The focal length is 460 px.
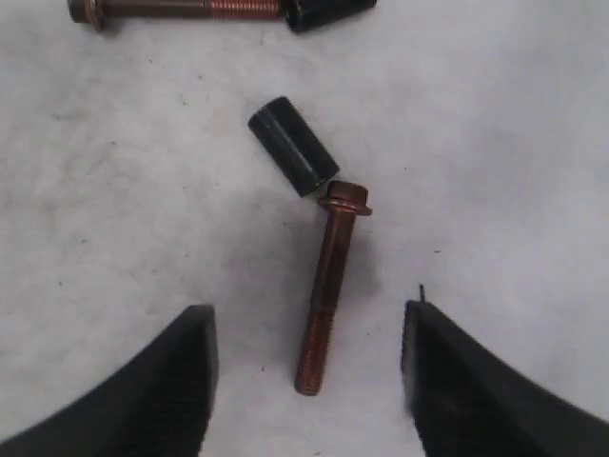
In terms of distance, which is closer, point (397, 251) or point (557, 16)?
point (397, 251)

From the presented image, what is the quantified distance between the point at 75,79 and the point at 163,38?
0.03 meters

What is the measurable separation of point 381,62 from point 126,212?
0.11 metres

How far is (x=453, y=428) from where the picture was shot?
0.283 feet

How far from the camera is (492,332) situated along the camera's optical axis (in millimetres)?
182

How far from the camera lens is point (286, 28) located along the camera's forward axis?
0.18 metres

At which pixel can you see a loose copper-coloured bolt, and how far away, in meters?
[328, 287], 0.163 meters

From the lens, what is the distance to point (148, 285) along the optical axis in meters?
0.16

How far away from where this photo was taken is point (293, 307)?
168mm

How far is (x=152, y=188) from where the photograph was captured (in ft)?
0.54

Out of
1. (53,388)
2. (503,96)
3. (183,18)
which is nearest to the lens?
(53,388)

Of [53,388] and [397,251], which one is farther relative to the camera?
[397,251]

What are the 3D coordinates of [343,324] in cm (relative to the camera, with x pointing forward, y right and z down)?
(17.1, 1.7, 4.1)

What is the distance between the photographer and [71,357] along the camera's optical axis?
153 mm

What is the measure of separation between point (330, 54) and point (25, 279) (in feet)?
0.44

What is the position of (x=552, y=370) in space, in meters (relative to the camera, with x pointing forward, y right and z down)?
(0.185, 0.100, 0.062)

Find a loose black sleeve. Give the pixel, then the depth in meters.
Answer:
[294, 146], 0.161 meters

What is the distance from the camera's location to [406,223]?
18.1cm

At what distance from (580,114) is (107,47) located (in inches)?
7.62
